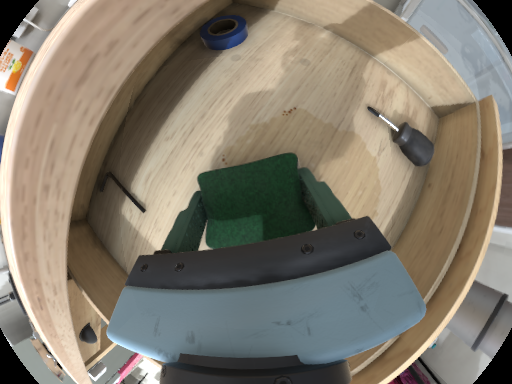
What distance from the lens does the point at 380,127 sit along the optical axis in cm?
15.2

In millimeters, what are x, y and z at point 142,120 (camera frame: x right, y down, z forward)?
(-146, -92, 179)

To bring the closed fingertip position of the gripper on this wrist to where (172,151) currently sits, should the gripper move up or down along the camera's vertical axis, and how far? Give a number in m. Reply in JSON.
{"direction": "up", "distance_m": 0.042}

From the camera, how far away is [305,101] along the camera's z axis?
160mm

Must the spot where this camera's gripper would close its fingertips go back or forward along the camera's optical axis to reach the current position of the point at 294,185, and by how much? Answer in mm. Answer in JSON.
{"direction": "back", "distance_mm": 21}

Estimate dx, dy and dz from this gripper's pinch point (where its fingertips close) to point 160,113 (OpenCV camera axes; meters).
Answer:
(-0.112, -0.093, 0.023)

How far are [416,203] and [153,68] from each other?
0.381 meters

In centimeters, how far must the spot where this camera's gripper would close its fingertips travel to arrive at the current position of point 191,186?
6.5

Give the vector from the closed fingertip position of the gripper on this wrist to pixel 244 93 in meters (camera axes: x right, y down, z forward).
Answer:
(-0.008, -0.102, 0.013)

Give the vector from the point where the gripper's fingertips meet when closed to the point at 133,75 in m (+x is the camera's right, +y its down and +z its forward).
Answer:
(-0.154, -0.147, -0.003)

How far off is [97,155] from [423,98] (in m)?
0.470

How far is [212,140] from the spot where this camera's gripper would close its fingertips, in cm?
6.6

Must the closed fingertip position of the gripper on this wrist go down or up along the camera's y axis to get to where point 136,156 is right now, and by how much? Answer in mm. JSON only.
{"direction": "up", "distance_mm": 41}

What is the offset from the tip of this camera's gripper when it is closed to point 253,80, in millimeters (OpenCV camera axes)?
(1, -120, 13)

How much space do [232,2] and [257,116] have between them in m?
0.249

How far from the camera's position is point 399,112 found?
0.486ft

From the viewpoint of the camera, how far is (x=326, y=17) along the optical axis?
5.26 inches

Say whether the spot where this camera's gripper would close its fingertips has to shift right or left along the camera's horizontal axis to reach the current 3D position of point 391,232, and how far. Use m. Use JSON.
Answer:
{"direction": "right", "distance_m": 0.155}

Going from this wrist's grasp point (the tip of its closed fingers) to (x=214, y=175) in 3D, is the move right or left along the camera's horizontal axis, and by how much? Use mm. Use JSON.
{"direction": "left", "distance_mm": 29}

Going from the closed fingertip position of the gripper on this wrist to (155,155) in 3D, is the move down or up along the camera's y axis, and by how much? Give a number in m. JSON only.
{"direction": "up", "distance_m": 0.039}
